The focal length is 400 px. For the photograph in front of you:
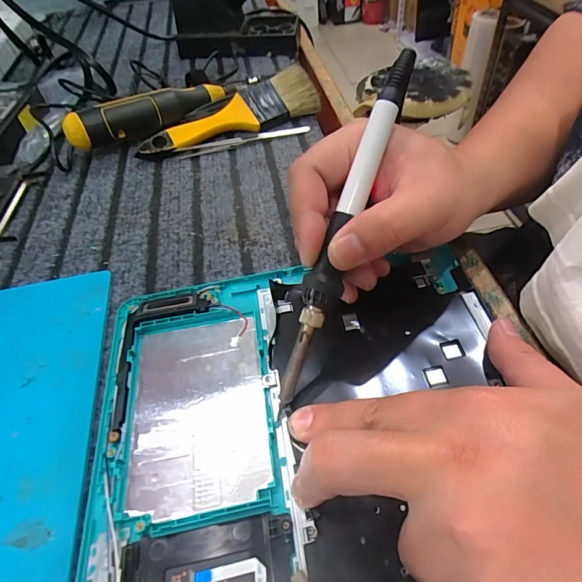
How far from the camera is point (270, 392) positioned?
230 mm

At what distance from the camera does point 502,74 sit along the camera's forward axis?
132.9 cm

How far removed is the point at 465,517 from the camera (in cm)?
12.5

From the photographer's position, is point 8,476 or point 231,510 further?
point 8,476

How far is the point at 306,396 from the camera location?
0.229 metres

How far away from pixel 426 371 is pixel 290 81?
0.332 metres

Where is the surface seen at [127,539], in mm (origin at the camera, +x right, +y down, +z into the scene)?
(-74, 113, 192)

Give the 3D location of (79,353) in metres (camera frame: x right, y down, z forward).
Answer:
(-0.131, 0.039, 0.261)

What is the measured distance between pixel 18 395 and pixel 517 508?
0.258 m

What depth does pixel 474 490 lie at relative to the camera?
0.416ft

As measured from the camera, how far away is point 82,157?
40.6 cm

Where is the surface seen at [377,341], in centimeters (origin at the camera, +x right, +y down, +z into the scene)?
(5.3, 3.0, 24.3)

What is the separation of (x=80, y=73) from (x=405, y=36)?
242.8cm

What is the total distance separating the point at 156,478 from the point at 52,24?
831 mm

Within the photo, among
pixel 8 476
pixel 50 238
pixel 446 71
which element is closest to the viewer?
pixel 8 476

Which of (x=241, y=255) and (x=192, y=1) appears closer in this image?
(x=241, y=255)

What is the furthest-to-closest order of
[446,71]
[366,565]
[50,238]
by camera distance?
[446,71] → [50,238] → [366,565]

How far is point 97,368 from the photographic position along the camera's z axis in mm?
255

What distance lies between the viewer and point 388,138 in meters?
0.208

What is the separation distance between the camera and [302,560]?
17.8 centimetres

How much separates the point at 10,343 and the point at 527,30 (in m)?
1.612

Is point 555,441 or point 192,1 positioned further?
point 192,1

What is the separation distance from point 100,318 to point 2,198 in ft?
0.585
